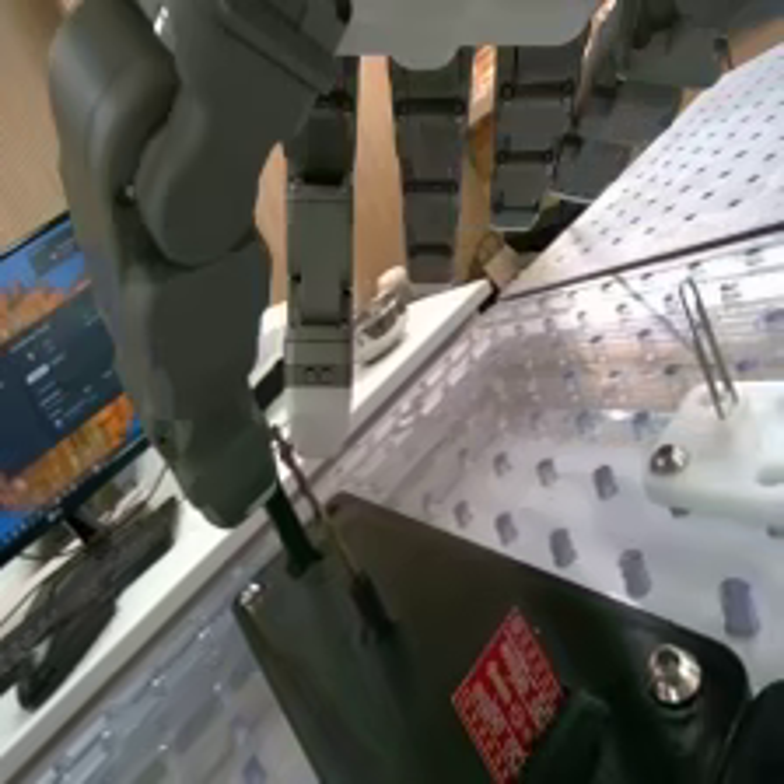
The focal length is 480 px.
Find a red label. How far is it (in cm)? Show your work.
Pixel: (512, 691)
Endpoints: (472, 673), (548, 723)
Apparent size = √((548 − 472)² + (723 − 673)²) = 91 px
Physical size ≈ 1.9 cm
Depth = focal length × physical size / apparent size = 480 × 1.9 / 91 = 10.0 cm
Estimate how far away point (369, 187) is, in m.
2.941
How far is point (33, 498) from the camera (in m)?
0.769
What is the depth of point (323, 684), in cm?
14.7
